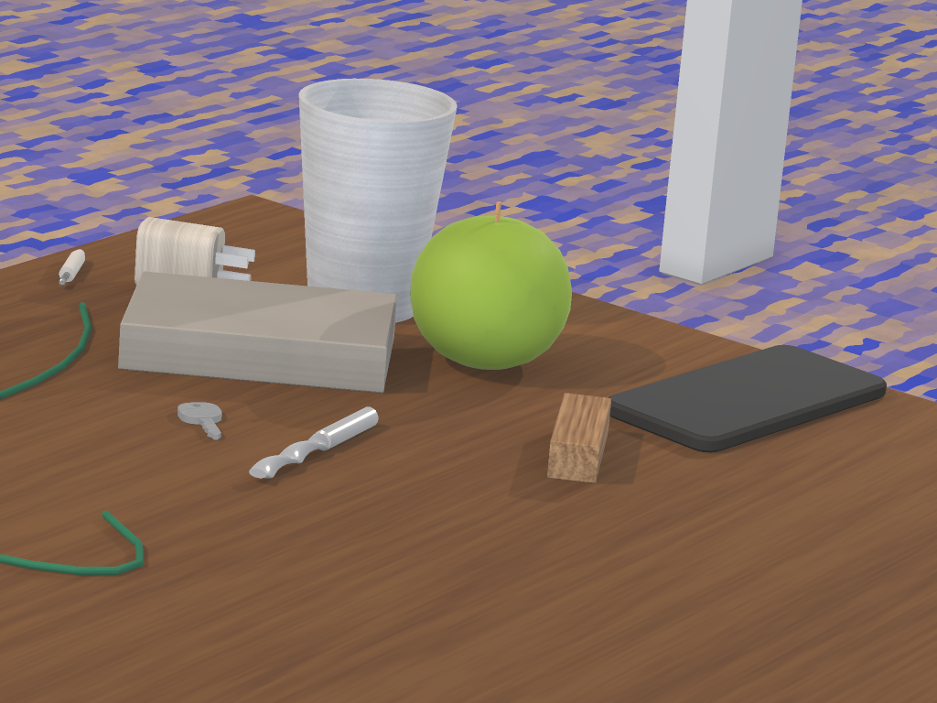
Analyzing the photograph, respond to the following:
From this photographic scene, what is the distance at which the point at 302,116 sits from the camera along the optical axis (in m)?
1.854

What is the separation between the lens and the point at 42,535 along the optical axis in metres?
1.570

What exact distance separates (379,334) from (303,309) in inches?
1.94

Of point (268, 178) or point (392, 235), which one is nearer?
point (392, 235)

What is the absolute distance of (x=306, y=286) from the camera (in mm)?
1848

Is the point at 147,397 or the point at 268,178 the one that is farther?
the point at 268,178

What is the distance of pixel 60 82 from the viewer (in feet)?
17.273

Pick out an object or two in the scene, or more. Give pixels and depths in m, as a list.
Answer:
- block (579,438): 1.685 m
- box (258,331): 1.774 m

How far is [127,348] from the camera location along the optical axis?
1.775m

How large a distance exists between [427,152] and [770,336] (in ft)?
8.568

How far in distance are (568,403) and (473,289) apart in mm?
89

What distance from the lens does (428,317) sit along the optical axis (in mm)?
1797

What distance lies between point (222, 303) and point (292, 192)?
3.033 metres

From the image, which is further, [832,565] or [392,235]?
[392,235]

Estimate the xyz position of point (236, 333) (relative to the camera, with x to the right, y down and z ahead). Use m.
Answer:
(-0.116, -0.009, 1.770)

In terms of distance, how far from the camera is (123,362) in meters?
1.777

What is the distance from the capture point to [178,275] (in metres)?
1.847

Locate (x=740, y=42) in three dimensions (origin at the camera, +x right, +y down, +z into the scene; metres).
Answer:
(0.346, -0.393, 4.509)
